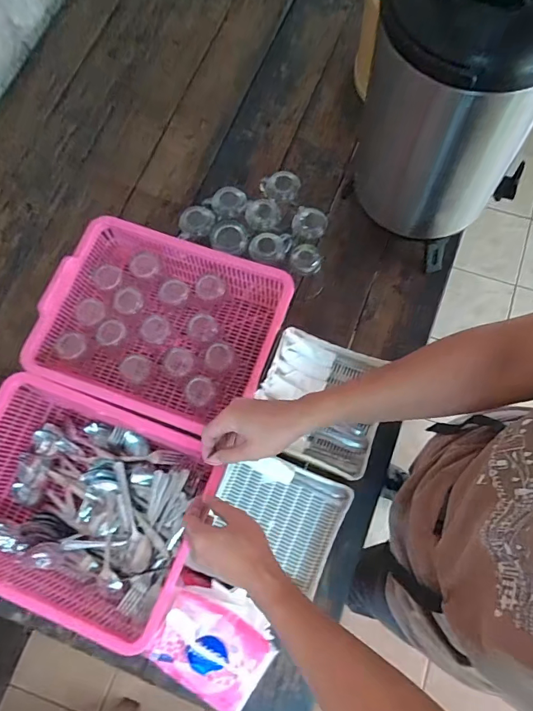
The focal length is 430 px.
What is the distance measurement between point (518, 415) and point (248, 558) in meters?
0.365

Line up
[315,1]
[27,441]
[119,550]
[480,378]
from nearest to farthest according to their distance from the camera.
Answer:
[480,378] → [119,550] → [27,441] → [315,1]

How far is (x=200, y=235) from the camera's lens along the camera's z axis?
0.805m

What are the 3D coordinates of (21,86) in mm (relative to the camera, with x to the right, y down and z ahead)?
(-575, -627, 1098)

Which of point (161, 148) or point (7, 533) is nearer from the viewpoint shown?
point (7, 533)

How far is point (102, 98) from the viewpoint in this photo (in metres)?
1.058

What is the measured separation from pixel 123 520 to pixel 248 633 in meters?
0.265

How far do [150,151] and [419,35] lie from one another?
62.9cm

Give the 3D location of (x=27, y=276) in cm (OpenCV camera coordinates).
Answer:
(-48.3, -15.4, 91.3)

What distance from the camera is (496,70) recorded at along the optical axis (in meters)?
0.494

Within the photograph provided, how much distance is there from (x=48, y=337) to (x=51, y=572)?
387 millimetres

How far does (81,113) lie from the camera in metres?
1.046

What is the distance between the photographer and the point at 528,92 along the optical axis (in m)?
0.502

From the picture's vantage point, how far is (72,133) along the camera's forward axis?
3.397 feet

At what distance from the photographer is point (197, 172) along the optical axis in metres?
0.949

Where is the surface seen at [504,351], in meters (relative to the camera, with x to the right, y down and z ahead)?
(0.234, -0.001, 0.407)

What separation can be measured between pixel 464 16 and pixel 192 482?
73.3 centimetres

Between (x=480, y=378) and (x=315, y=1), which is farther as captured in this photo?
(x=315, y=1)

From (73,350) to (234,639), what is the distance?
0.516 m

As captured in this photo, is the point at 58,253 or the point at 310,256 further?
the point at 58,253

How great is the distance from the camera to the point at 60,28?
1135 mm

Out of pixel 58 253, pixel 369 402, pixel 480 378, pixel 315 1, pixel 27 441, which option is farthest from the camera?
pixel 315 1

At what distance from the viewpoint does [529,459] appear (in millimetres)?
336
